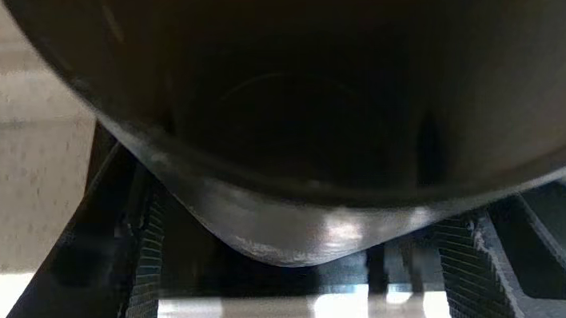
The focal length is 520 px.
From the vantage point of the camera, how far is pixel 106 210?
81mm

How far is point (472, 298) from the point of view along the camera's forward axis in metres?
0.085

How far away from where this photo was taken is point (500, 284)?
0.244 feet

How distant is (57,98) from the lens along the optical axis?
0.776 ft

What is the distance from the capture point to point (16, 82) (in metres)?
0.224

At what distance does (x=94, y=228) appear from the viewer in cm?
7.8

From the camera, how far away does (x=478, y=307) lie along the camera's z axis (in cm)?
8.2

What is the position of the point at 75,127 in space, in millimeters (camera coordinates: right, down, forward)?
(-101, -15, 248)

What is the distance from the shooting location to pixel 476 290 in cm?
8.3

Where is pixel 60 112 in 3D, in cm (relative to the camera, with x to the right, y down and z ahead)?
(-10.7, -2.3, 24.4)

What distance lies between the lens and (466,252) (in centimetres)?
8.7
